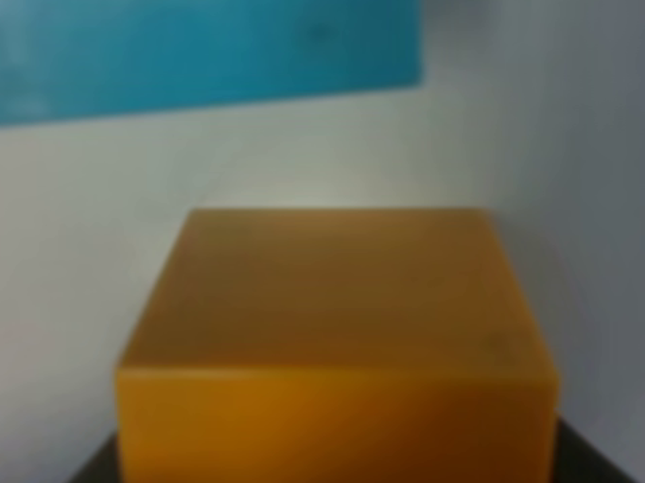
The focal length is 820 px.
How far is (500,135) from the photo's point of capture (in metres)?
0.111

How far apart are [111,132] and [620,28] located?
0.068 meters

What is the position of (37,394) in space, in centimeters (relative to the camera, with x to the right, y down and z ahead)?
(-4.6, 2.4, 13.1)

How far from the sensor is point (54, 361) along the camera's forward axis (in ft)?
0.421

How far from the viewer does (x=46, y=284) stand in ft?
0.401

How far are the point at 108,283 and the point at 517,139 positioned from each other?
0.206 feet

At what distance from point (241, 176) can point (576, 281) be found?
51mm

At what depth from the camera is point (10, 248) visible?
0.391ft

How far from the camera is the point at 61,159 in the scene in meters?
0.113

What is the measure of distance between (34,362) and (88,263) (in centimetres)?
2.0

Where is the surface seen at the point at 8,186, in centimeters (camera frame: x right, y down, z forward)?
(-4.4, -0.8, 11.5)

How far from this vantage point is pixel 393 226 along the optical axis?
0.381 feet

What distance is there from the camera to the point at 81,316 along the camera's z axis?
125mm

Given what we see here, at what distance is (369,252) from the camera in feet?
0.366
